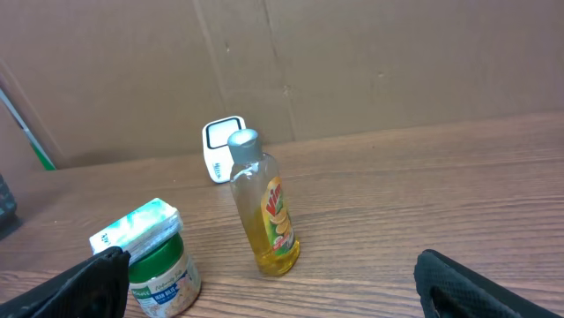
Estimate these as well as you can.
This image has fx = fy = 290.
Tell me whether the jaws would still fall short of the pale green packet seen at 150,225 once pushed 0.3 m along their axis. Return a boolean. False
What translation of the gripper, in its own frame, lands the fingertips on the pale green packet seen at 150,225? Left: 124 mm; down: 100 mm; forward: 147 mm
